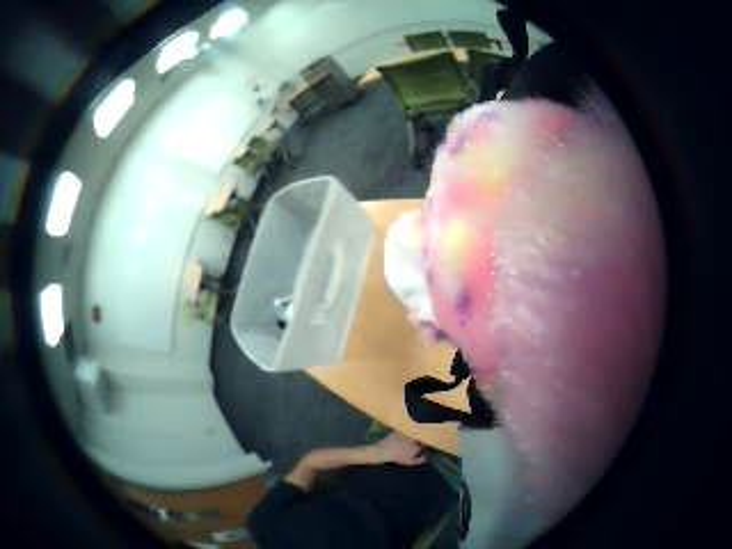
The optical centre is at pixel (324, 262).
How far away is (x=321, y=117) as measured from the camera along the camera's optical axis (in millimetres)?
2403

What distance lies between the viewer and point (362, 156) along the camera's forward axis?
1.564m

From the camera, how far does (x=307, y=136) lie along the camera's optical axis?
2.410 m

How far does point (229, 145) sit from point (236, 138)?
0.608 ft

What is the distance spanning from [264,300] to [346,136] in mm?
2189

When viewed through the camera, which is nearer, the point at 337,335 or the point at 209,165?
the point at 337,335

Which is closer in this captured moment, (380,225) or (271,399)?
(380,225)

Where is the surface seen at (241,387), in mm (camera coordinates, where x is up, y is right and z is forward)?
(-1441, -964, 1641)

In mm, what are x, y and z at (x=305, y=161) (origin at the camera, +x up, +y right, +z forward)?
(1351, -264, 2146)

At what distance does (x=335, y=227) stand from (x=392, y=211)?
16.0 cm

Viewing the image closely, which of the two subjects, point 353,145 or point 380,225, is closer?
point 380,225

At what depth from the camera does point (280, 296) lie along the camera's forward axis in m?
0.440

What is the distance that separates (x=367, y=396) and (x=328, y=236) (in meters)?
0.308

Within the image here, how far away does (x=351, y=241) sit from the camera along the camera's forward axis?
1.025ft

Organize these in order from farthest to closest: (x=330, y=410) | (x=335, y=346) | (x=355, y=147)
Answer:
(x=355, y=147), (x=330, y=410), (x=335, y=346)

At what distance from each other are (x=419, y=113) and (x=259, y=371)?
8.294 ft

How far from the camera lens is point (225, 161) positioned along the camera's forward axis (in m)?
2.262

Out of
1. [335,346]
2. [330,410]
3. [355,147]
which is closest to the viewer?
[335,346]

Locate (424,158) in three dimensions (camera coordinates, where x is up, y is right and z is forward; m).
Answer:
(0.810, 0.768, 1.141)

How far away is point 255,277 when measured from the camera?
391mm

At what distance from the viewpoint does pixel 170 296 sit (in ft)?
6.147

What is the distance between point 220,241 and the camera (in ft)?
7.934

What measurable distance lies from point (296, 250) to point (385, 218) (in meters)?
0.236
